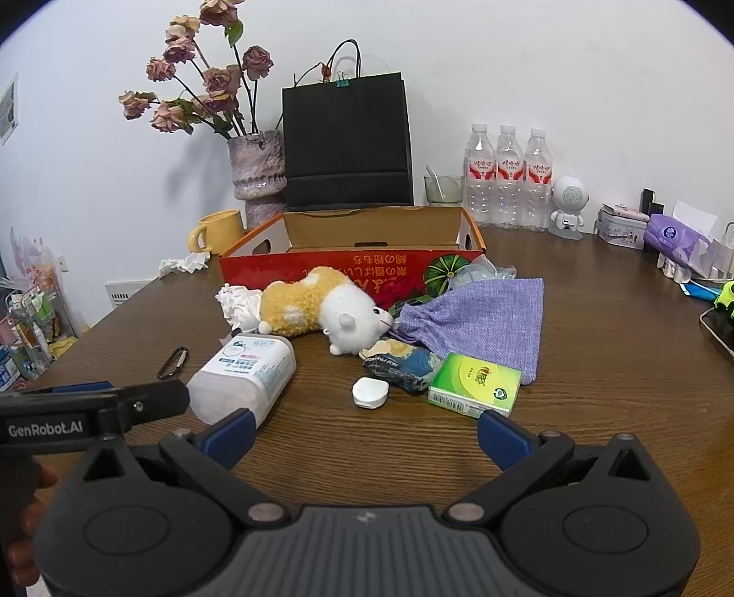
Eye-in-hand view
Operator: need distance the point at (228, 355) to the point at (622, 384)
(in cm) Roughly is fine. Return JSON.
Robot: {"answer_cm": 36}
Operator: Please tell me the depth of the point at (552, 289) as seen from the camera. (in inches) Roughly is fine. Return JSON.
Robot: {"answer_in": 17}
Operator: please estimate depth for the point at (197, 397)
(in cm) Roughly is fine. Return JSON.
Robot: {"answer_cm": 24}
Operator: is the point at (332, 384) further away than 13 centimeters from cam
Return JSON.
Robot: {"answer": true}
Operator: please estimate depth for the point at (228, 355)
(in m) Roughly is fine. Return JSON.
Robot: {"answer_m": 0.27}
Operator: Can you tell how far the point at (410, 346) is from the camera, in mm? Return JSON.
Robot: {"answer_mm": 301}
